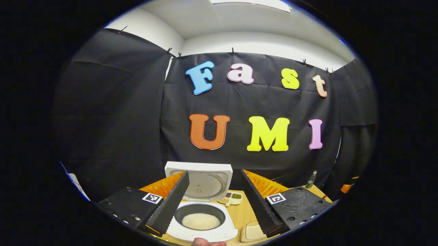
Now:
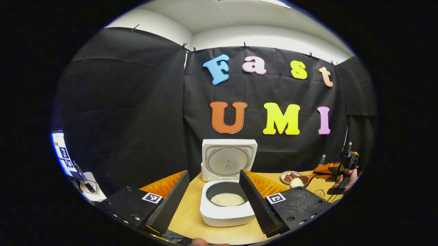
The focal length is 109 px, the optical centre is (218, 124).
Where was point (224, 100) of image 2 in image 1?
[205, 112]
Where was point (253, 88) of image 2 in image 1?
[238, 100]
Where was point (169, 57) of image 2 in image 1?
[150, 63]
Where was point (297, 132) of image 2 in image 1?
[286, 148]
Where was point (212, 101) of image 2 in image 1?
[192, 114]
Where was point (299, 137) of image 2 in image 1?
[288, 153]
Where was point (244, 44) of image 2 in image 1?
[232, 50]
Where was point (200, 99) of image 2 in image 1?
[179, 110]
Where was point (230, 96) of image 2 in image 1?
[211, 108]
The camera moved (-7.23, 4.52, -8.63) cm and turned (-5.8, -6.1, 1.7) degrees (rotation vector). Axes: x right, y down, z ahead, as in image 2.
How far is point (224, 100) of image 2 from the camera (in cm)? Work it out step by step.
Same point in image 1: (205, 112)
Lens distortion: small
Corrected for the turn = (205, 112) rotated by (5.8, 6.1, -1.7) degrees = (216, 101)
Shift in x = 216 − 224 = -8 px, too small to triangulate
Depth ≈ 92.7 cm
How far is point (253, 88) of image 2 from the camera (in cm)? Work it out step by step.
Same point in image 1: (238, 100)
Lens distortion: too large to triangulate
Depth ≈ 86.4 cm
